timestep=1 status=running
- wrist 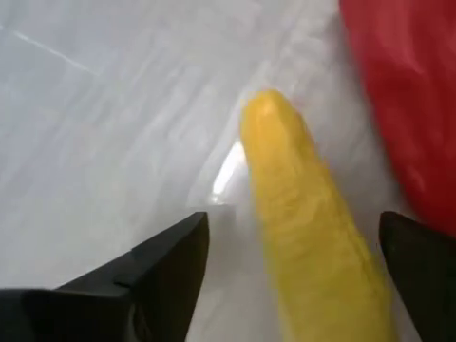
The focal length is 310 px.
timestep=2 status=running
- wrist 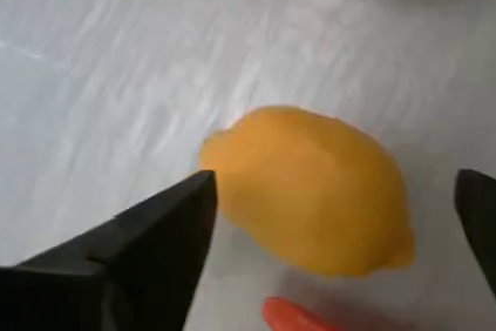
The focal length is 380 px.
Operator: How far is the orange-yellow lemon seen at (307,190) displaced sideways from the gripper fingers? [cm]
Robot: 0.8 centimetres left.
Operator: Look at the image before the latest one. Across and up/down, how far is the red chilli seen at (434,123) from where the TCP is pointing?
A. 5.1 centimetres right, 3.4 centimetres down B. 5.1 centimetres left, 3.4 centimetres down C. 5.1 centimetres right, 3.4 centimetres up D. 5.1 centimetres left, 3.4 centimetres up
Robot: C
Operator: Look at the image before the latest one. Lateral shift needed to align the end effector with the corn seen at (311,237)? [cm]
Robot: 0.7 centimetres right.
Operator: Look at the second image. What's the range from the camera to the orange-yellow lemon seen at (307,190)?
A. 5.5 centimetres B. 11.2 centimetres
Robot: B
